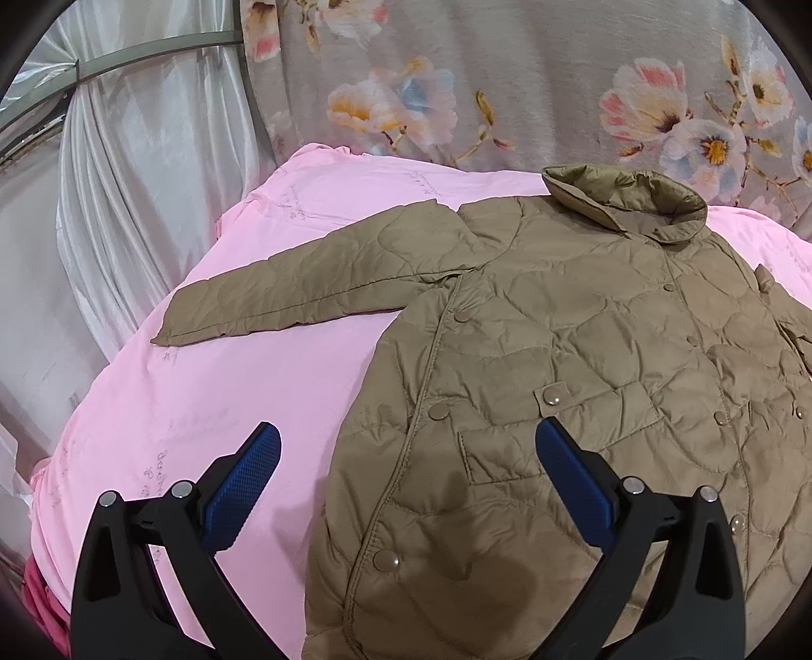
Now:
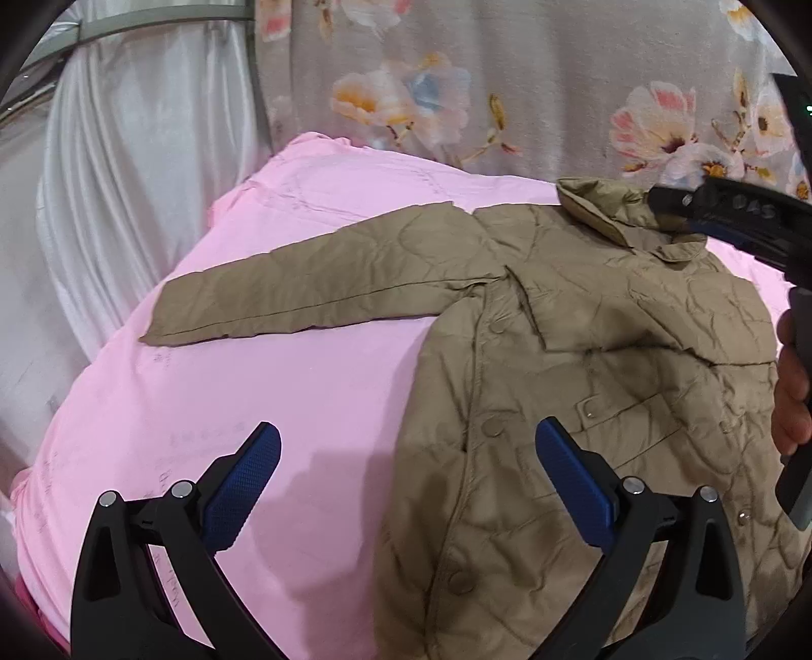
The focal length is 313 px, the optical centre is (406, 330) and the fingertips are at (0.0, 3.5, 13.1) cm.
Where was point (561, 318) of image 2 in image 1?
[530, 305]
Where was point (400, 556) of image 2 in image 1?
[331, 529]
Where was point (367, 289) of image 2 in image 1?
[346, 287]
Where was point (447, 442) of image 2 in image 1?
[391, 424]
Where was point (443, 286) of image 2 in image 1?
[417, 280]
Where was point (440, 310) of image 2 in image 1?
[408, 302]
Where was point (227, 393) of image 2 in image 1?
[219, 384]
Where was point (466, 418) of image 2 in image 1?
[414, 402]
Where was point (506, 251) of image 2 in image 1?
[485, 243]
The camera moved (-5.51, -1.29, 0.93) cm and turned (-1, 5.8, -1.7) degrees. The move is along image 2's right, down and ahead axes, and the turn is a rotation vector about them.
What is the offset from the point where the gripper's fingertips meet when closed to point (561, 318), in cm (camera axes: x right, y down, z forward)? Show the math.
Match in image 1: (530, 305)
Lens distortion: too large to triangulate
Estimated depth ~ 25.4 cm
Right of the camera ~ 13.8 cm
Down from the camera ~ -1.1 cm
Offset = (right, down, depth) - fingertips = (13.8, -1.1, 25.4) - (0.0, 3.5, 13.1) = (13.8, -4.6, 12.3) cm
Would closing now pinch that exact spot? no
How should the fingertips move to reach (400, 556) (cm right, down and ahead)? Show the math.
Match in image 1: (331, 529)
Lens distortion: too large to triangulate
Estimated depth ~ 12.8 cm
Right of the camera ~ -0.3 cm
Down from the camera ~ 11.4 cm
Offset = (right, down, depth) - fingertips = (-0.3, 11.4, 12.8) - (0.0, 3.5, 13.1) = (-0.3, 7.9, -0.3) cm
Would closing now pinch that exact spot? no
